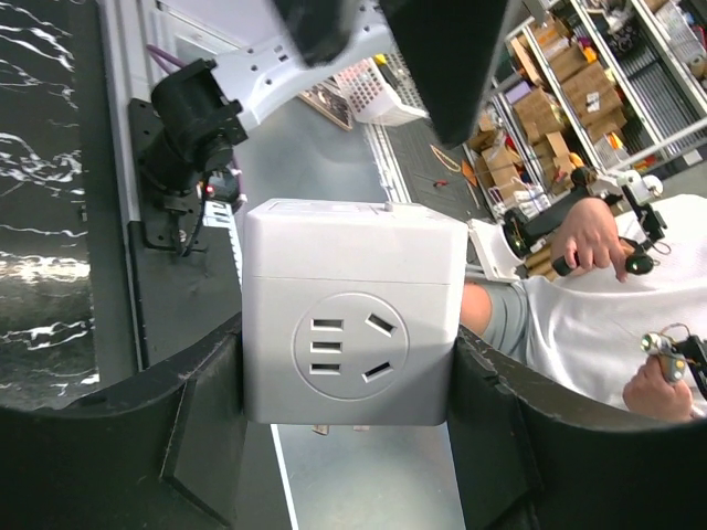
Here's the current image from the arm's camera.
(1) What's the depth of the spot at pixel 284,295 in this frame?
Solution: 4.4 inches
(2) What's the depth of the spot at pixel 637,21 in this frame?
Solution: 126.3 inches
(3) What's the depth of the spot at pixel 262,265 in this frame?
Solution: 4.3 inches
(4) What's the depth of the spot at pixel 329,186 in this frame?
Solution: 29.2 inches
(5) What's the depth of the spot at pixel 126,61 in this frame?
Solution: 21.2 inches
